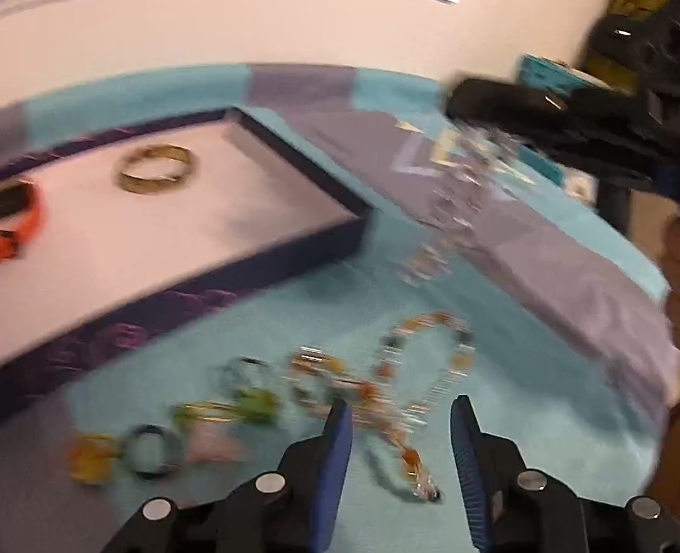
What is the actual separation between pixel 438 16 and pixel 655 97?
22.99 inches

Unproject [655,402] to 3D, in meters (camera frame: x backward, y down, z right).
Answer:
(-0.197, 0.088, 0.223)

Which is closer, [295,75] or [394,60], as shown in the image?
[295,75]

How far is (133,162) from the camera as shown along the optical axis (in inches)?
10.43

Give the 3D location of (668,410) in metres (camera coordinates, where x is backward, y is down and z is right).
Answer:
(-0.193, 0.095, 0.237)

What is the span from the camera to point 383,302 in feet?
0.718

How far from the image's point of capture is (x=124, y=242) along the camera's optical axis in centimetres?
20.5

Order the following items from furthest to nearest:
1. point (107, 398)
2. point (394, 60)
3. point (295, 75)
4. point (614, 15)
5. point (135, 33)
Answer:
point (614, 15) → point (394, 60) → point (295, 75) → point (135, 33) → point (107, 398)

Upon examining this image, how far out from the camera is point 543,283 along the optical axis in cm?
26.9

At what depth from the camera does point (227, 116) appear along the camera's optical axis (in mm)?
316

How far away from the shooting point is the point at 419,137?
44.2 cm

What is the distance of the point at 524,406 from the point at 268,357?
13.5cm

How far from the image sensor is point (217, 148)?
1.017 ft

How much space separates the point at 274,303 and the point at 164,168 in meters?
0.160

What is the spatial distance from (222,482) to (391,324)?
0.396 ft

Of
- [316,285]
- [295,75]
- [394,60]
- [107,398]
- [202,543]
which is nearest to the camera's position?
[202,543]

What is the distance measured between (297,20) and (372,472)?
48.3 cm

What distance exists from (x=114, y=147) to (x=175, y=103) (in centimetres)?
13.2

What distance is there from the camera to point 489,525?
6.0cm

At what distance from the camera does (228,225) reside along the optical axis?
0.236m

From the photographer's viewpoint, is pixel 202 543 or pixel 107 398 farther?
pixel 107 398

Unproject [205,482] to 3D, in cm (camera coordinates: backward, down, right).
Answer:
(-12.6, 7.6, -5.4)

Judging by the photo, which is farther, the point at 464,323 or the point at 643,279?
the point at 643,279
